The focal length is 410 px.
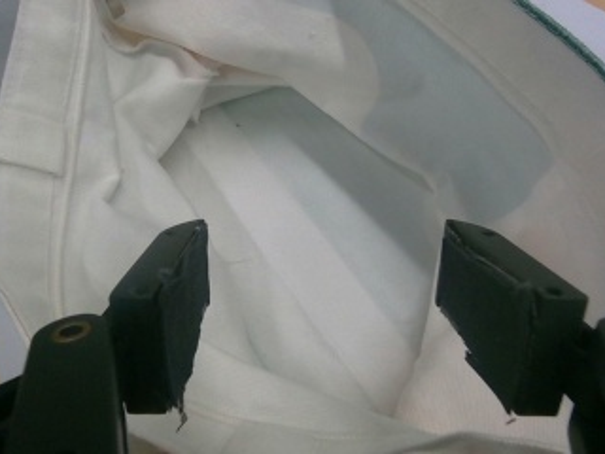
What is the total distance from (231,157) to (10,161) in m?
0.133

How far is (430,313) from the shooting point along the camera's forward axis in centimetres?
20.8

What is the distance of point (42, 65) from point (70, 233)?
0.256ft

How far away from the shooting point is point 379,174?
26.5cm

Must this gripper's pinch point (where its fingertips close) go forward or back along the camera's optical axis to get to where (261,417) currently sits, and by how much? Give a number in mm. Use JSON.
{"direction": "forward", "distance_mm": 25}

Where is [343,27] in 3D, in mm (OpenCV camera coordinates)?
(20, -100, 206)

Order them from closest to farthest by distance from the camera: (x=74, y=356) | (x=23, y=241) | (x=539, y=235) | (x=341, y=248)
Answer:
1. (x=74, y=356)
2. (x=23, y=241)
3. (x=539, y=235)
4. (x=341, y=248)

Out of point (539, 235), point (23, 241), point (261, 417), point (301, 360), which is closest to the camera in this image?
point (261, 417)

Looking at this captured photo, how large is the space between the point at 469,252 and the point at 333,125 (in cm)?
21.4

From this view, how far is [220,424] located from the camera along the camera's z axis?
0.134m

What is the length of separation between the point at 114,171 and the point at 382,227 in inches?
5.93

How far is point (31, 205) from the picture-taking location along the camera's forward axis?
0.167m

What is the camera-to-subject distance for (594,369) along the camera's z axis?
0.064m

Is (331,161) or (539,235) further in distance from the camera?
(331,161)

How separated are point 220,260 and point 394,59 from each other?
0.140 metres

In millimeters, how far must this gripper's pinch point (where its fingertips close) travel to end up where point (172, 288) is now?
49

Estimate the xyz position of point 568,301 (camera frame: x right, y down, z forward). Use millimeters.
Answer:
(43, 12, 68)

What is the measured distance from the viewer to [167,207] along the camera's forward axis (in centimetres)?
20.4

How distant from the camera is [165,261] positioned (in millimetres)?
79

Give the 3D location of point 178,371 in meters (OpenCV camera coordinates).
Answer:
(-0.023, 0.027, 0.075)

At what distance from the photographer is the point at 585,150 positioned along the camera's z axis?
138mm

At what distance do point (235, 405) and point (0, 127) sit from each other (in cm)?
14.8

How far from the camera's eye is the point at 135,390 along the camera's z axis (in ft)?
0.230

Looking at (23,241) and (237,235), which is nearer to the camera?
(23,241)

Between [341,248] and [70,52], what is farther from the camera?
[341,248]

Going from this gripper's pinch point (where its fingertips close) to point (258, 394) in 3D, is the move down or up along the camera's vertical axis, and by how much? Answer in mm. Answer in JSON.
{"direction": "down", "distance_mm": 52}

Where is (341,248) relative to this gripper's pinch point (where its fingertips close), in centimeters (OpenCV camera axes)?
(1.7, 0.6, 12.8)
